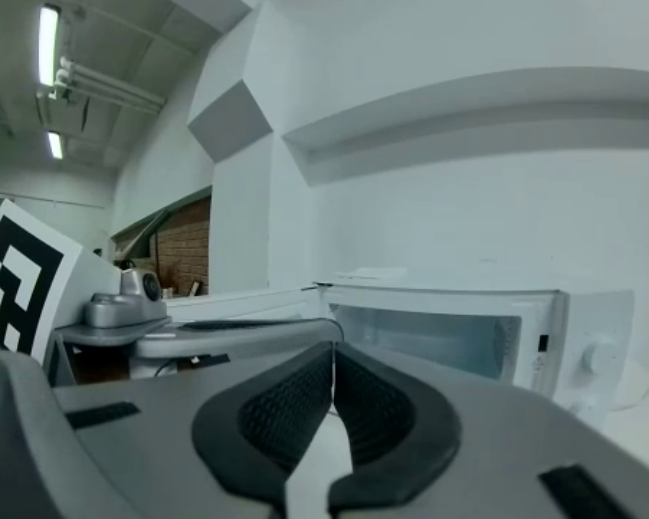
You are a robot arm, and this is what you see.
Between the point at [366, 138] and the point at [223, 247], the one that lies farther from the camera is the point at [223, 247].
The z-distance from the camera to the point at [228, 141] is thirty inches.
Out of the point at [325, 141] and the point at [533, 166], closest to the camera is the point at [533, 166].
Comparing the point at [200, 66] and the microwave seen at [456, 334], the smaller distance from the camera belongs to the microwave seen at [456, 334].
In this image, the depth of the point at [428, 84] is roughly sixteen inches.
